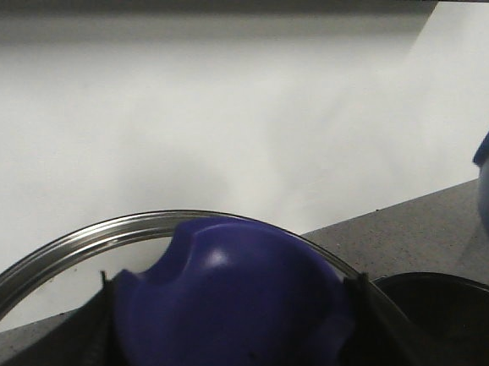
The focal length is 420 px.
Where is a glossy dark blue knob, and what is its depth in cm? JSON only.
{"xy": [239, 316], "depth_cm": 11.0}
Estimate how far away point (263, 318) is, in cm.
11.0
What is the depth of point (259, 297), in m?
0.115
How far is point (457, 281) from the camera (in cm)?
31.2
